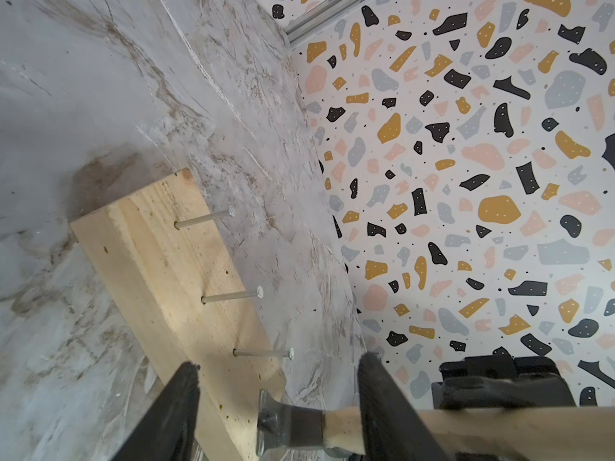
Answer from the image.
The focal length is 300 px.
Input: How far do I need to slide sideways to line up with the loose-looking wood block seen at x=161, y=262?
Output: My estimate is 7 centimeters left.
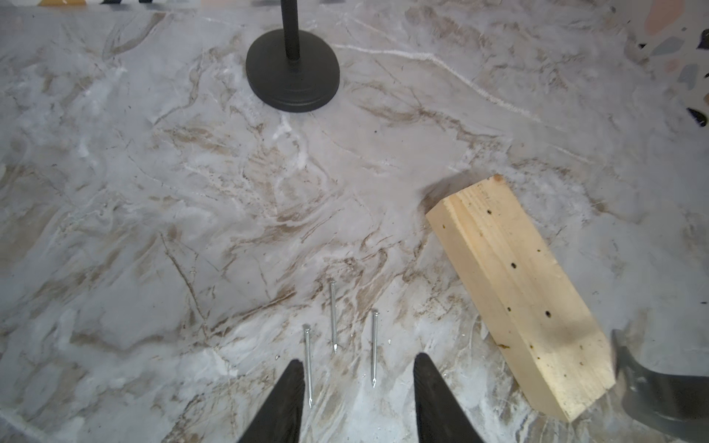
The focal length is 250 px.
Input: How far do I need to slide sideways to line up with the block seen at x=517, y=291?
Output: My estimate is 15 centimeters right.
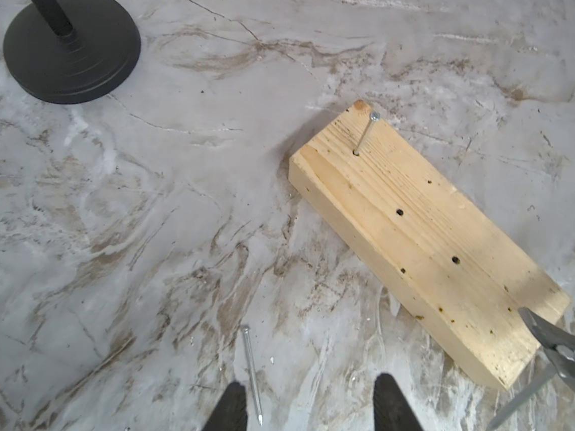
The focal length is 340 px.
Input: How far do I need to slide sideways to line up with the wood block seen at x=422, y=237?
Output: My estimate is 9 centimeters right.
